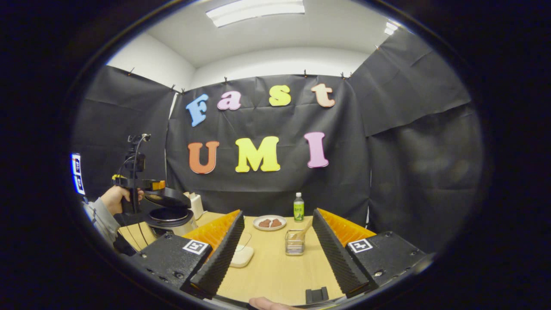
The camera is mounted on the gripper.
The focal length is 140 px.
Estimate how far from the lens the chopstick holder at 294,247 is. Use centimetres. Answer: 42.1 centimetres
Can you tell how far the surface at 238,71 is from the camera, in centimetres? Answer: 137.5 centimetres
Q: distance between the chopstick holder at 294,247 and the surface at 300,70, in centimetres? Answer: 174.1 centimetres
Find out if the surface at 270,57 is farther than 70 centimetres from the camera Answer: yep
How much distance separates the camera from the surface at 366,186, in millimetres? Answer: 905 millimetres
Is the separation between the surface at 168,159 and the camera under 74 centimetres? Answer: nope
